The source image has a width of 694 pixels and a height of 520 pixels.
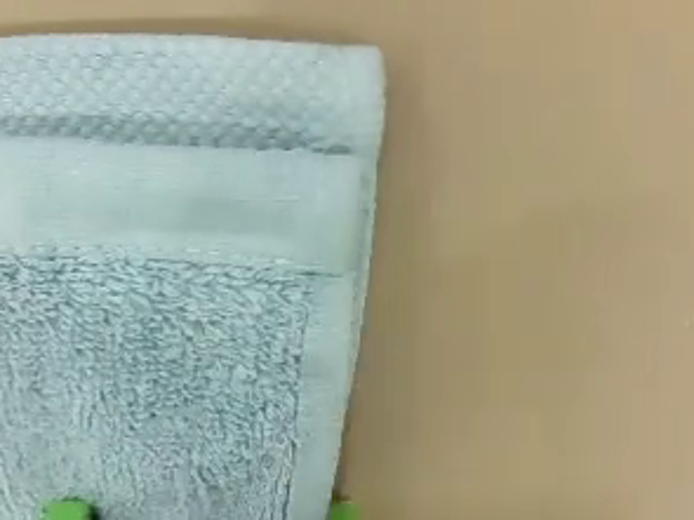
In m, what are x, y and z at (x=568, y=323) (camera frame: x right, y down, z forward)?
(0.037, 0.010, 0.138)

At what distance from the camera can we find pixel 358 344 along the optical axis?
13.6 cm

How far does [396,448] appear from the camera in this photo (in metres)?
0.143

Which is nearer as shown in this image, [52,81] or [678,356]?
[52,81]

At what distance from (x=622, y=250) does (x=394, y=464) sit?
0.173ft

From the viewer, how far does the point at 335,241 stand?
130mm

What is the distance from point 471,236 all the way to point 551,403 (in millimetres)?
34

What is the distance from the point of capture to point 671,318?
0.140 meters

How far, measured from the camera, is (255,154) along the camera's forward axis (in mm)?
124

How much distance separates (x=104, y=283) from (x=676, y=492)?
112 mm

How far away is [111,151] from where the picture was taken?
0.122 metres

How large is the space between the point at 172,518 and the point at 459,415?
0.053 meters

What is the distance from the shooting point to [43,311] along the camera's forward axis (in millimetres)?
129

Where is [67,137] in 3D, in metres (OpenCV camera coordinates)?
(-0.041, -0.018, 0.121)

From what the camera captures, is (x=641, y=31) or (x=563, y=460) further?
(x=563, y=460)

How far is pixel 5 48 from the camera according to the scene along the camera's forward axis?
0.379ft

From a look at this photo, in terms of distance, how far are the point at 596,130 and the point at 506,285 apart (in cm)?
2.8

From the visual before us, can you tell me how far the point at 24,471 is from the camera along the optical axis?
13.8 cm

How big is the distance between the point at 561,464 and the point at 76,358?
8.6cm

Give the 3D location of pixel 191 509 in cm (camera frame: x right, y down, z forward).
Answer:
(-2.6, 4.4, 14.3)
